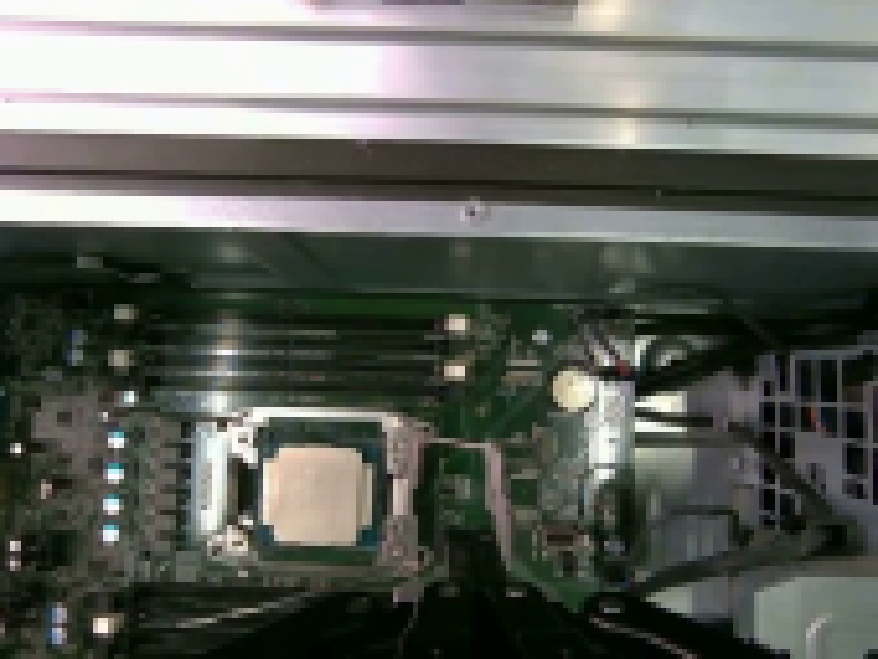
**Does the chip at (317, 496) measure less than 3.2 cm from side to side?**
no

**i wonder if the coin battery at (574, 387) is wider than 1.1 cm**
yes

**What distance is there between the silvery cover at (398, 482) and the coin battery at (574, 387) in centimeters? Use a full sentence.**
Going straight from the silvery cover at (398, 482) to the coin battery at (574, 387) covers 9.0 cm.

